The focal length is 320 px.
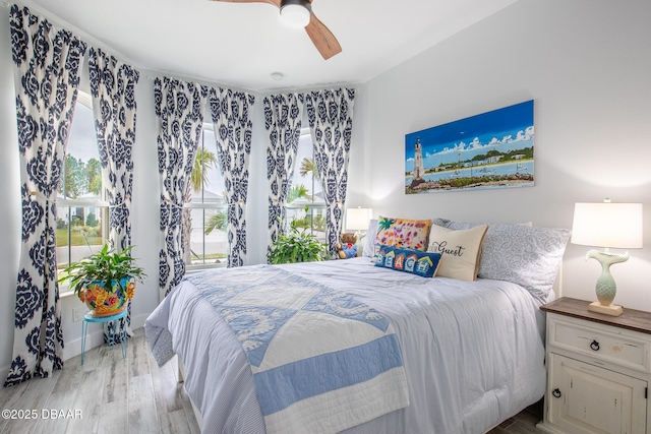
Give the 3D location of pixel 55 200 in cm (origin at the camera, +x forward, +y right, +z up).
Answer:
(254, -211, 13)

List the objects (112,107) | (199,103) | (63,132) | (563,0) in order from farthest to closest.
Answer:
(199,103), (112,107), (63,132), (563,0)

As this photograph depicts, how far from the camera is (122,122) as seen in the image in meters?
3.23

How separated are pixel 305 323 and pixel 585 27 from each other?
8.30 feet

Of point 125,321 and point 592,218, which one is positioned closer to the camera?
point 592,218

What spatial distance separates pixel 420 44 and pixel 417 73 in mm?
276

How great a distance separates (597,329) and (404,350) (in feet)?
3.61

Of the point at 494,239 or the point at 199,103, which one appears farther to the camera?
the point at 199,103

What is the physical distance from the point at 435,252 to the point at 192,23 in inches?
107

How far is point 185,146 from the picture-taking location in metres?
3.75

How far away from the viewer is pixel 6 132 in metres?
2.31

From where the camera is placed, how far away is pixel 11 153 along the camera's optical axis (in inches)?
92.1

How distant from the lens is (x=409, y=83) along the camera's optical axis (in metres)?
3.43

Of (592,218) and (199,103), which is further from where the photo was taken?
(199,103)

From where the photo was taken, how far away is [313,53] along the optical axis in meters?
3.27

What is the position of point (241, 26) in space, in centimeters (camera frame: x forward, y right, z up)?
(278, -72, 163)

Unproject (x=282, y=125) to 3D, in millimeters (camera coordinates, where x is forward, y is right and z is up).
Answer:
(4188, -559, 1183)

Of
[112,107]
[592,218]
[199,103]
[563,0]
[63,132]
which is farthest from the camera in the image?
[199,103]

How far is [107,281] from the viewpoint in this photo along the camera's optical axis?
261 cm

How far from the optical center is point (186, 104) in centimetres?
375

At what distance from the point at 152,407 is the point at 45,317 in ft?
3.94

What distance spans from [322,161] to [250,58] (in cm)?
143

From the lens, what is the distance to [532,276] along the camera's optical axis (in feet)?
6.63
